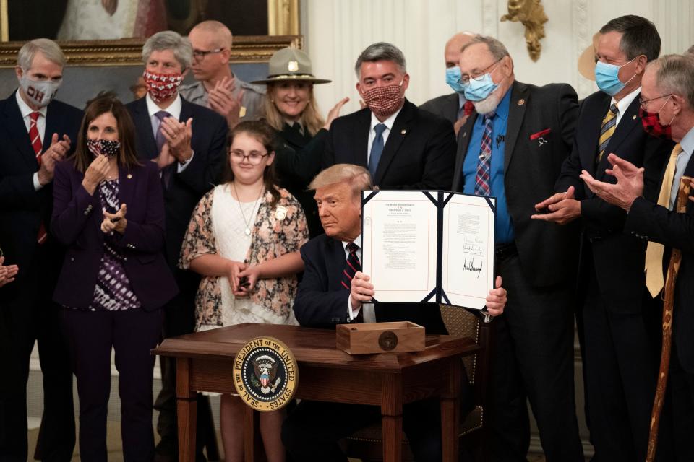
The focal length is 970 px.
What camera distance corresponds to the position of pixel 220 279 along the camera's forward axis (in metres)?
4.88

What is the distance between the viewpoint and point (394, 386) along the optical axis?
342 cm

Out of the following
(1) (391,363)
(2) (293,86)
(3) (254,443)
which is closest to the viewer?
(1) (391,363)

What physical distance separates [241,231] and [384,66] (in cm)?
112

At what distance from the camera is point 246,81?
20.5 ft

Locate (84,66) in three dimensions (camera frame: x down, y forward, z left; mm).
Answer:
(-1109, 6508, 1772)

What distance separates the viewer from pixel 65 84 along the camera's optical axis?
6.57 metres

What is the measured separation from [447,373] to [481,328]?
578 millimetres

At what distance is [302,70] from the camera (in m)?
5.58

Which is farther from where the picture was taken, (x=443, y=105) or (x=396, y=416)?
(x=443, y=105)

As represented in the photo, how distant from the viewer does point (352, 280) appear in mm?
3848

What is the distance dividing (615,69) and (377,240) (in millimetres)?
1420

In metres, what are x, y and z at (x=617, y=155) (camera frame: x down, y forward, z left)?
(-0.33, 4.23, -1.18)

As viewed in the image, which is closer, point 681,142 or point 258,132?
point 681,142

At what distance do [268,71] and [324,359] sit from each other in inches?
123

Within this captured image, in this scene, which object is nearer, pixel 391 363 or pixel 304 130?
pixel 391 363

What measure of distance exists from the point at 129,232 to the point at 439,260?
168 cm

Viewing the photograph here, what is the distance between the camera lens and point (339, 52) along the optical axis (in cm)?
632

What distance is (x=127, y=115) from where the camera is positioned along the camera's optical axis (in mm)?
4883

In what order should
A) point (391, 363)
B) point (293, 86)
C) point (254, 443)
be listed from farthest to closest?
point (293, 86) → point (254, 443) → point (391, 363)

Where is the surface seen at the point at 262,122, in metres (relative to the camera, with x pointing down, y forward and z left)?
(-0.57, 5.07, 0.44)

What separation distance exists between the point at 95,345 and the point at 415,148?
186 centimetres

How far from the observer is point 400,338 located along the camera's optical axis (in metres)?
3.51
